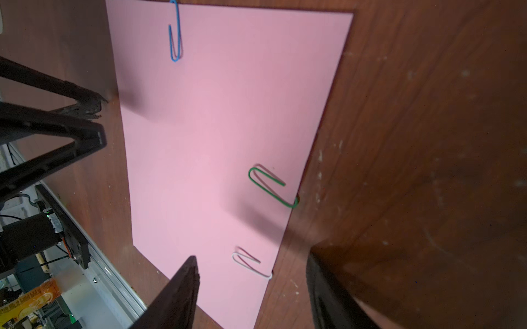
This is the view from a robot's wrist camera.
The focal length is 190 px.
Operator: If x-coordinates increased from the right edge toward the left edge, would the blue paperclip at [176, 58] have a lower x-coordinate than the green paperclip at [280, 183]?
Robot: no
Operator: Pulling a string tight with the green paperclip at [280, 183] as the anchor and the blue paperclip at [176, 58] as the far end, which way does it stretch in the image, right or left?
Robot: left
